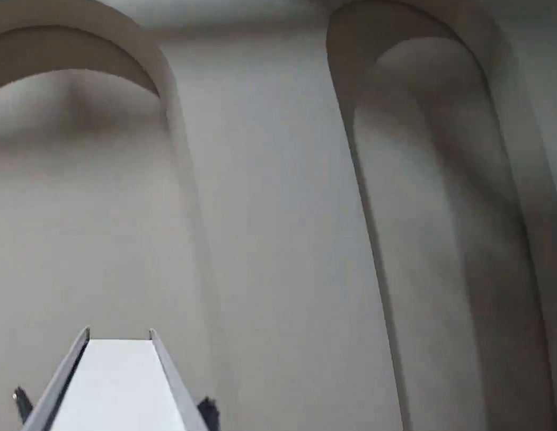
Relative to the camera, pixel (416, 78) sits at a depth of 2.13 m.
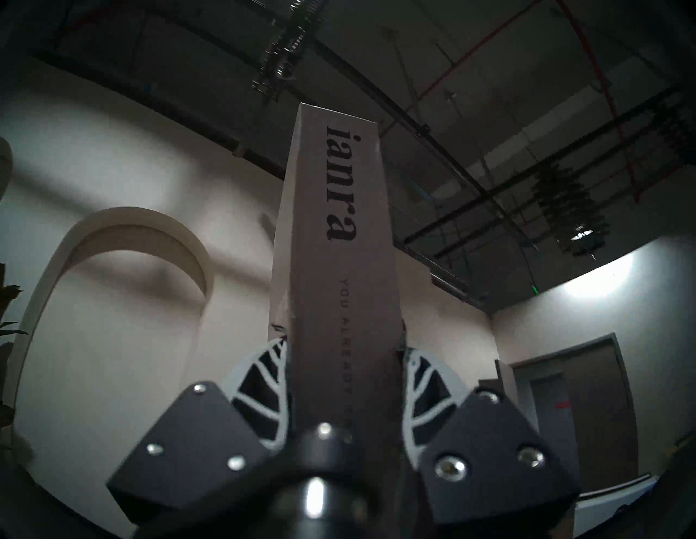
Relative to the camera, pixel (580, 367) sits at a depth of 2.81 m.
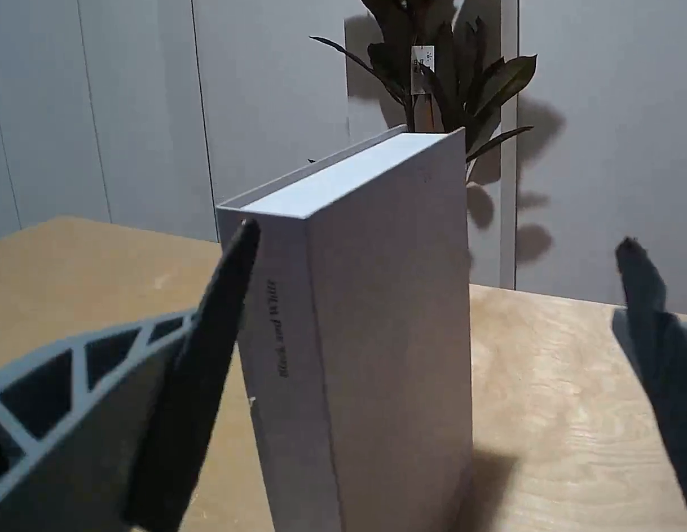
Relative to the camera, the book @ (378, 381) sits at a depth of 0.25 m.
